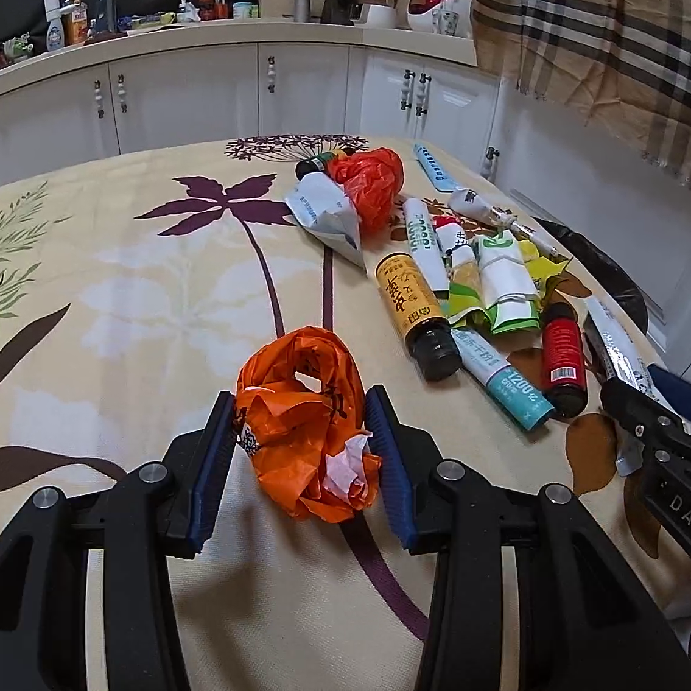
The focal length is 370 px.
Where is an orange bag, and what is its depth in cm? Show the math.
Location: (308, 417)
Edges: (240, 446), (365, 414)
Apparent size = sqrt((365 - 240)**2 + (446 - 414)**2) = 129 px
Physical size ~ 3.6 cm
Depth = focal length * physical size / apparent size = 370 * 3.6 / 129 = 10.3 cm
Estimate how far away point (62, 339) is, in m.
0.172
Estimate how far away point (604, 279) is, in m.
0.404
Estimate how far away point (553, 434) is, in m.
0.137
